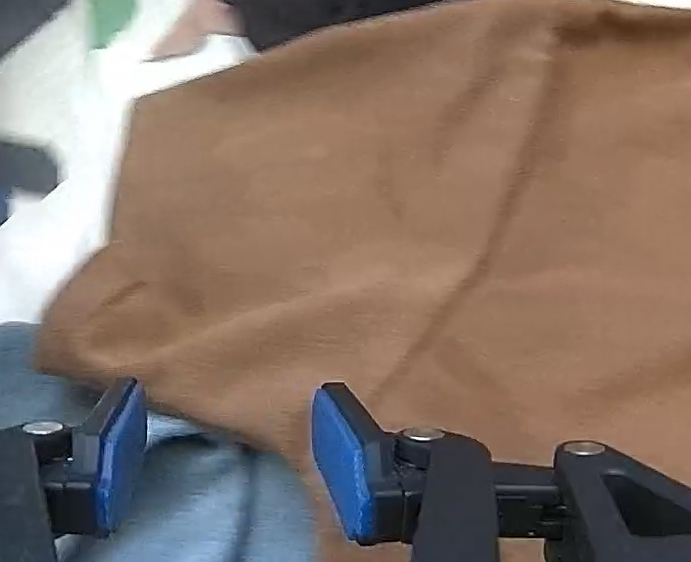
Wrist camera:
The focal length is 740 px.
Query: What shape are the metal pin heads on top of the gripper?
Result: The metal pin heads are round.
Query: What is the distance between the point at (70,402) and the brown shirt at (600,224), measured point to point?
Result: About 20.7 cm
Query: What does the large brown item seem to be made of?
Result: Soft woven or knit fabric
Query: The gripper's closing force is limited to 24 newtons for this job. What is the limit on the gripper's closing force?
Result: The closing force is limited to 24 newtons.
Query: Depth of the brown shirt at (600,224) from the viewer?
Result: About 27.1 cm
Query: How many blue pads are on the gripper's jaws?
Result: There are two blue pads.
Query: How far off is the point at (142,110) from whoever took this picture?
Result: About 34.8 cm
